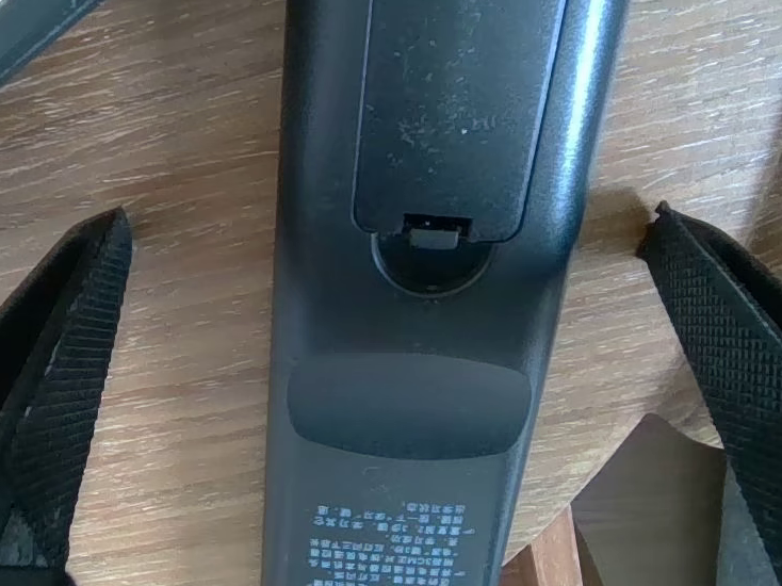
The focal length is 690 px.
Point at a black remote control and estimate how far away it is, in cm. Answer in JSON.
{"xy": [445, 74], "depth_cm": 9.5}
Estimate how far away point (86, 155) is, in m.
0.127
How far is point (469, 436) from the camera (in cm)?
12.0
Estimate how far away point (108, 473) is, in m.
0.155
